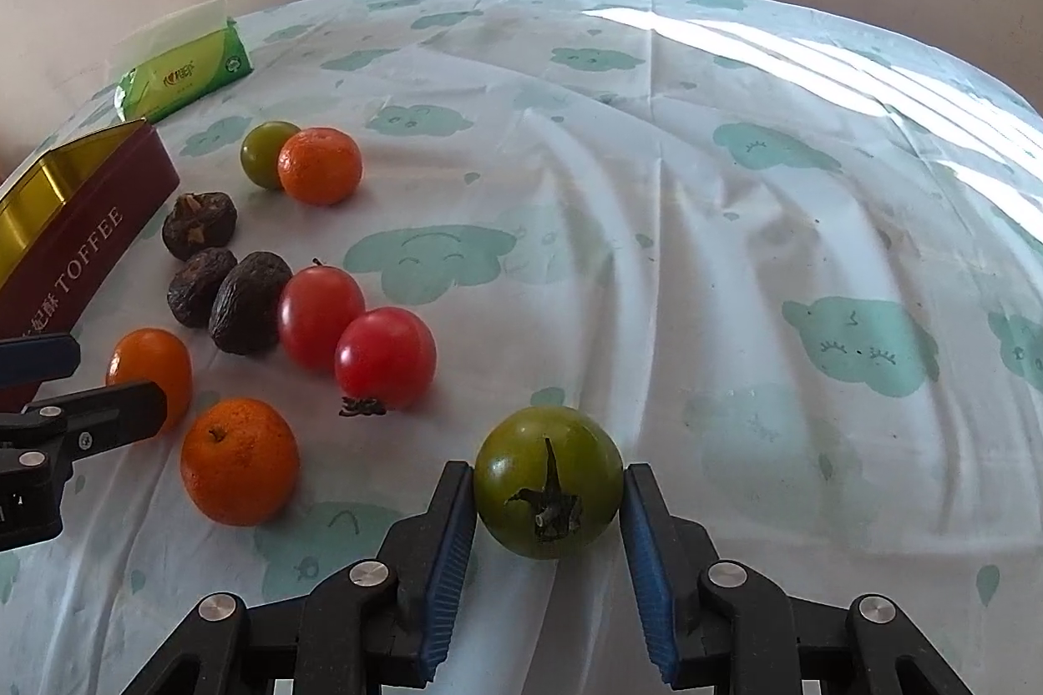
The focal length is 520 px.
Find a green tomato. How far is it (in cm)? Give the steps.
Position in the image: (549, 469)
Endpoints: (493, 535), (601, 427)
Apparent size = sqrt((601 - 493)^2 + (535 - 427)^2) = 153 px
True size: about 3.4 cm
Depth = focal length * true size / apparent size = 520 * 3.4 / 153 = 11.6 cm
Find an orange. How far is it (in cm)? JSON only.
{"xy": [239, 454], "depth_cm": 11.8}
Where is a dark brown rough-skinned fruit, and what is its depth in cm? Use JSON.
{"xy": [243, 318], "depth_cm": 15.3}
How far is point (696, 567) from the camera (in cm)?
7.9
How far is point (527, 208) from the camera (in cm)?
21.3
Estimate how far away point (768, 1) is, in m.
0.432
